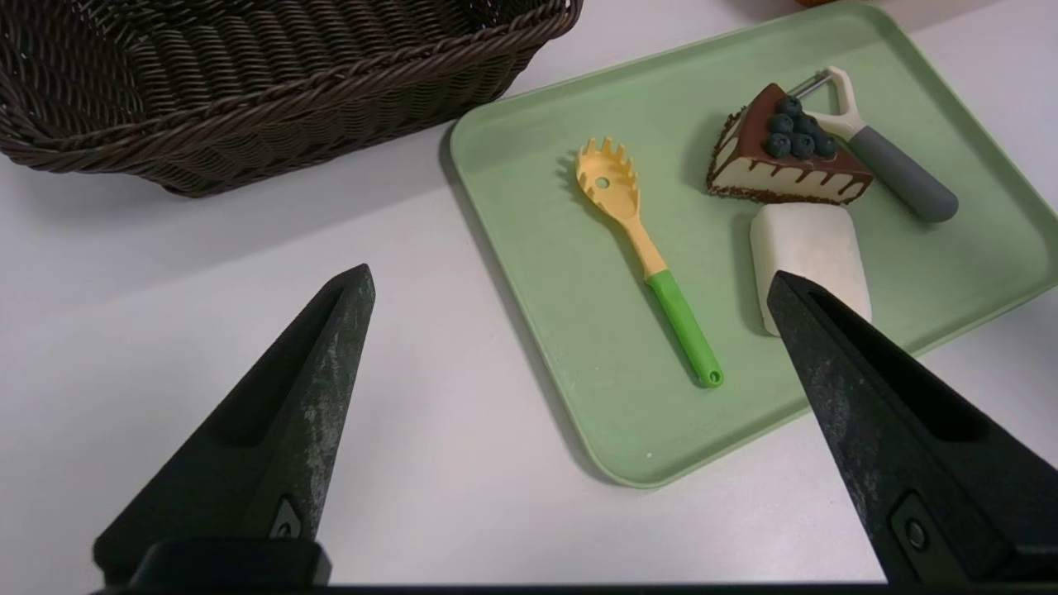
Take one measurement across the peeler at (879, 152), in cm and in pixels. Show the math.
True size ≈ 13.9 cm
Edges: (813, 78), (940, 221)
Size in the image = √((940 − 813)² + (221 − 78)²) = 191 px
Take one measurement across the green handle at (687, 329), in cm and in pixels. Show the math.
True size ≈ 7.7 cm
Edges: (657, 273), (718, 386)
Size in the image = √((718 − 657)² + (386 − 273)²) = 128 px
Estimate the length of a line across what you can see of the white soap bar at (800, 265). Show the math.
True size ≈ 6.4 cm
Edges: (755, 272), (860, 256)
Size in the image = √((860 − 755)² + (272 − 256)²) = 106 px
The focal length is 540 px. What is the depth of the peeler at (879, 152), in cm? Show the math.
Distance from the camera = focal length × true size ÷ size in the image = 540 × 13.9 ÷ 191 = 39.3 cm
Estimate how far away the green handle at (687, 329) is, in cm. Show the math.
Distance from the camera = focal length × true size ÷ size in the image = 540 × 7.7 ÷ 128 = 32.5 cm
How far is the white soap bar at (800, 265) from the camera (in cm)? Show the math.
Distance from the camera = focal length × true size ÷ size in the image = 540 × 6.4 ÷ 106 = 32.6 cm
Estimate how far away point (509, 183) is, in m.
0.355
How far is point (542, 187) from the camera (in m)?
0.356
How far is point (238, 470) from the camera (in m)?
0.070
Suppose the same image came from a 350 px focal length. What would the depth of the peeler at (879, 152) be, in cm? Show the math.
Distance from the camera = focal length × true size ÷ size in the image = 350 × 13.9 ÷ 191 = 25.5 cm
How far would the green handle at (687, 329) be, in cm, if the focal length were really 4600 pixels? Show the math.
Distance from the camera = focal length × true size ÷ size in the image = 4600 × 7.7 ÷ 128 = 276.7 cm
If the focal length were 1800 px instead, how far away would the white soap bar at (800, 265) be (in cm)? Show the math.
Distance from the camera = focal length × true size ÷ size in the image = 1800 × 6.4 ÷ 106 = 108.7 cm
